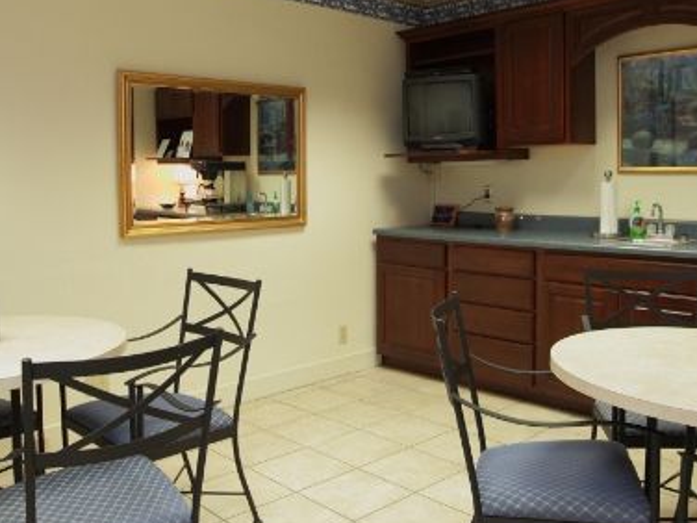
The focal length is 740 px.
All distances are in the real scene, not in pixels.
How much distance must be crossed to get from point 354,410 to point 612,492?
2291 mm

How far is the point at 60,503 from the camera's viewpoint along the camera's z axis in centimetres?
192

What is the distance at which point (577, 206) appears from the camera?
4.61 m

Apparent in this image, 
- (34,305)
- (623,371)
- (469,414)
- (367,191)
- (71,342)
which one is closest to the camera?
(623,371)

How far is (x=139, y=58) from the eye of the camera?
3.77 metres

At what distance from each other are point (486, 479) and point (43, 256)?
7.88 ft

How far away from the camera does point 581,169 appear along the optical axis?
4.57m

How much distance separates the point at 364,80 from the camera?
4871 millimetres

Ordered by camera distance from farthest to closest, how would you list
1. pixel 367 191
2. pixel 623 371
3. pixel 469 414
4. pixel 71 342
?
pixel 367 191 → pixel 469 414 → pixel 71 342 → pixel 623 371

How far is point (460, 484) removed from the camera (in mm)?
3188

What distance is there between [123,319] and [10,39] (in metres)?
1.45

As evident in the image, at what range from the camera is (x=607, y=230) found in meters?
4.27

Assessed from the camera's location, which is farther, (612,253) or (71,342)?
(612,253)

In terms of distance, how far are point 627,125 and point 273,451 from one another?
2736 millimetres

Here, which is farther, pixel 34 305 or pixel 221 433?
pixel 34 305

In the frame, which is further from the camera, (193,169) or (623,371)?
(193,169)

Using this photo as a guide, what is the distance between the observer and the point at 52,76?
3.48 meters

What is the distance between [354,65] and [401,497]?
284 cm

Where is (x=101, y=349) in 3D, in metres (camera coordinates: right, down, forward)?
(-0.77, 0.27, 2.32)

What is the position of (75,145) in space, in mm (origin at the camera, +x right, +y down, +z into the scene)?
(-1330, -569, 3587)

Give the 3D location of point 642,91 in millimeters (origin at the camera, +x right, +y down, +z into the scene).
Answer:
(1712, -992, 4238)

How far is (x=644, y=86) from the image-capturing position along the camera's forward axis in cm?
422

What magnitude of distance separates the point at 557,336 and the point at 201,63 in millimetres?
2447
